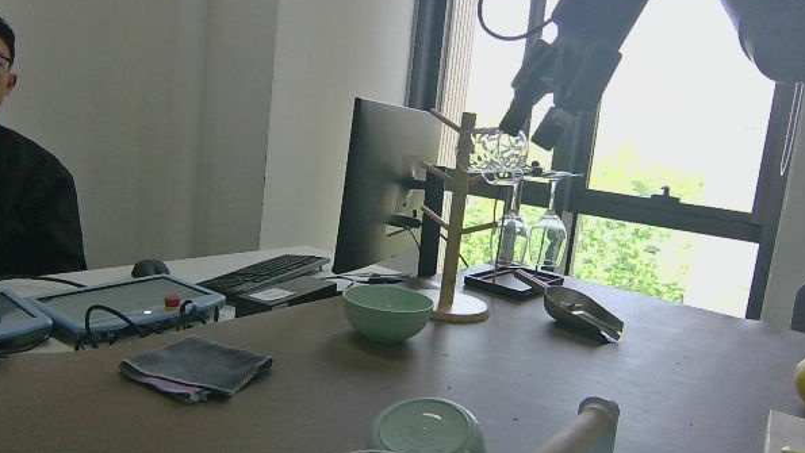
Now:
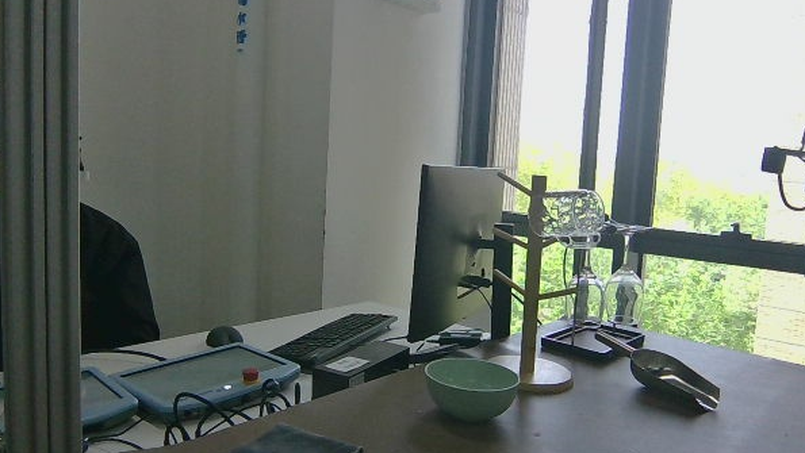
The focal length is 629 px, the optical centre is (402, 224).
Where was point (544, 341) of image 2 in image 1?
[467, 279]
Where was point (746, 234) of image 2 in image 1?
[674, 198]
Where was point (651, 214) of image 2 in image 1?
[588, 171]
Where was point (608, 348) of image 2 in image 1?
[526, 286]
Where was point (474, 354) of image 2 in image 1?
[396, 286]
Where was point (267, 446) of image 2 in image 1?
[175, 354]
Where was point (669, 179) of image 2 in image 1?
[606, 143]
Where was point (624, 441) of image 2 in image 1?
[527, 362]
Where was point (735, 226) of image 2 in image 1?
[665, 189]
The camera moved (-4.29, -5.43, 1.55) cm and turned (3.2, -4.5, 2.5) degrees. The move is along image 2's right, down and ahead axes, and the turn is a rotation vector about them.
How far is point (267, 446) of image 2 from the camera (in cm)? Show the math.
In image 1: (175, 354)
Lens distortion: small
Corrected for the turn = (175, 354) rotated by (-3.2, 4.5, -2.5) degrees = (233, 396)
Disparity in y = 396 - 446 = -50 px
Pixels from centre = 396 - 224 = 172 px
Depth = (focal length * move down - pixels from centre * move ahead) / disparity = (629 * (-5.43) - 172 * 1.55) / (-50) = (-3415.47 - 266.6) / (-50) = -3682.07 / (-50) = 73.6 cm
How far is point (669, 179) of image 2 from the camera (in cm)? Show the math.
In image 1: (606, 143)
Lens distortion: small
Corrected for the turn = (606, 143) rotated by (-3.2, 4.5, -2.5) degrees = (658, 167)
Disparity in y = 167 - 179 = -12 px
Pixels from centre = 167 - 224 = -57 px
Depth = (focal length * move down - pixels from centre * move ahead) / disparity = (629 * (-5.43) - (-57) * 1.55) / (-12) = (-3415.47 - (-88.35)) / (-12) = -3327.12 / (-12) = 277.3 cm
